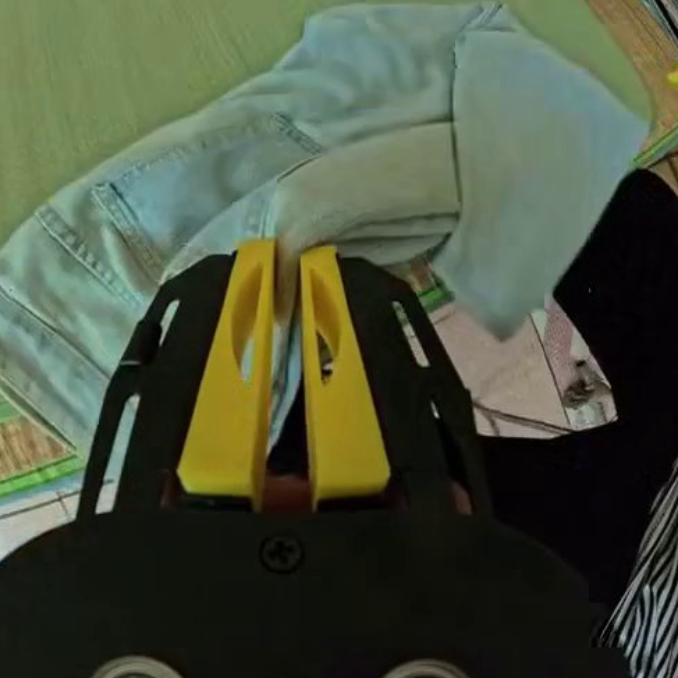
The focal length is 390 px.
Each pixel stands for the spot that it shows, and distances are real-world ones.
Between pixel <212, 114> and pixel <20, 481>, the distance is 35.6 cm.
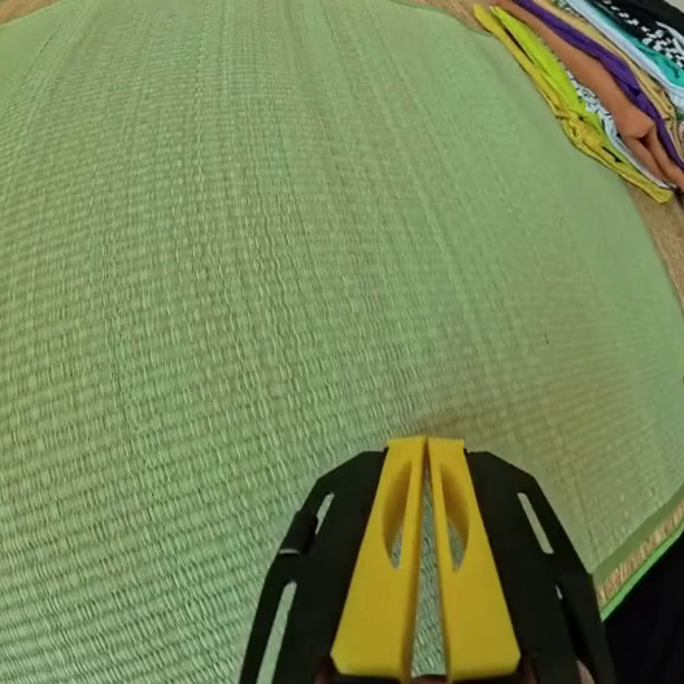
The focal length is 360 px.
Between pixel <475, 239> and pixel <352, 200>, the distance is 10.0 cm.
